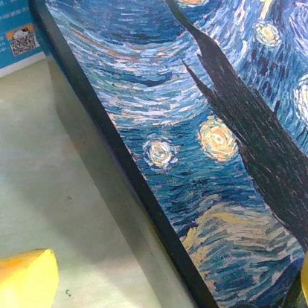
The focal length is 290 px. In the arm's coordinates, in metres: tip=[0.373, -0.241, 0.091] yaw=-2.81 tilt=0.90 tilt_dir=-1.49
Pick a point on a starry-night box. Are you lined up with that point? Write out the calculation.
Starry-night box: pixel (272, 125)
Where the gripper would land if lowered vertically: (178, 245)
Offset right in the image ≈ 0.032 m
Offset up in the image ≈ 0.043 m
Image right, in the arm's axes = (cos(yaw), sin(yaw)) = (cos(-2.81), sin(-2.81)) = (-0.946, -0.326)
Image up, in the arm's axes = (-sin(yaw), cos(yaw)) = (0.326, -0.946)
Move = offset right × image right + offset up × image up = 0.032 × (-0.946, -0.326) + 0.043 × (0.326, -0.946) = (-0.016, -0.051) m
Goal = tip + move = (0.373, -0.241) + (-0.016, -0.051) = (0.357, -0.292) m
Distance to move = √((-0.016)² + (-0.051)²) = 0.053 m
Lined up (within 0.02 m)? 0.053 ≥ 0.02, so no
